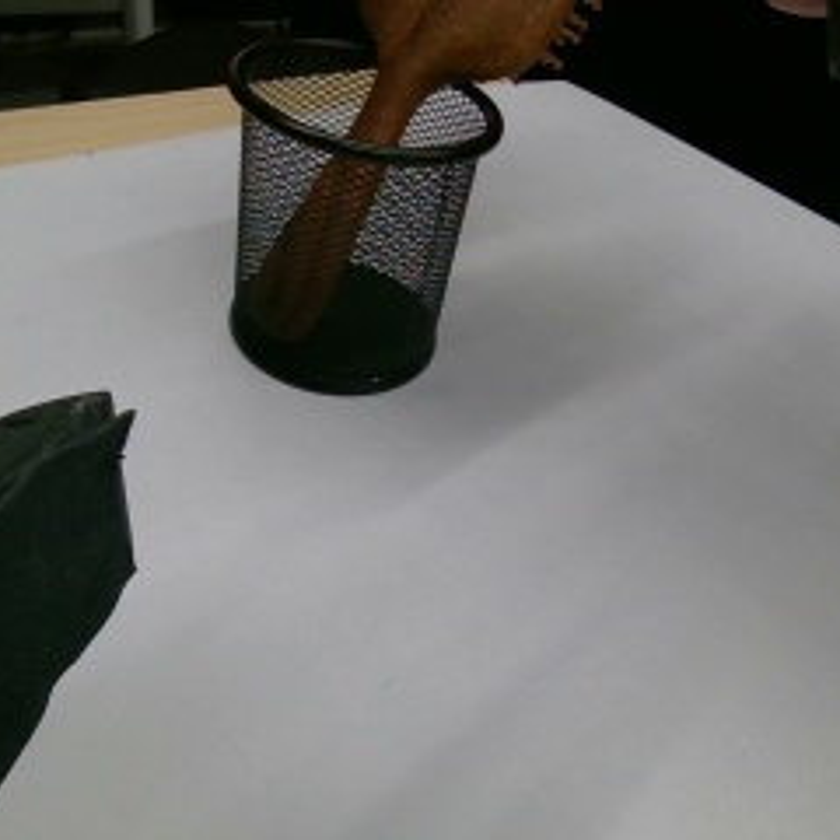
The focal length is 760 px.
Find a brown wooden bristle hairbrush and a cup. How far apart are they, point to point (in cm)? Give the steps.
Brown wooden bristle hairbrush: pixel (449, 43), depth ≈ 24.7 cm
Cup: pixel (351, 204), depth ≈ 23.5 cm
Difference across the image ≈ 6.4 cm
Depth difference = 24.7 - 23.5 = 1.2 cm
Distance = √(difference across the image² + depth difference²) = √(6.4² + 1.2²) = 6.5 cm
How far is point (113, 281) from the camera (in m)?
0.303
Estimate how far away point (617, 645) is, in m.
0.231
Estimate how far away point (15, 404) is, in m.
0.246
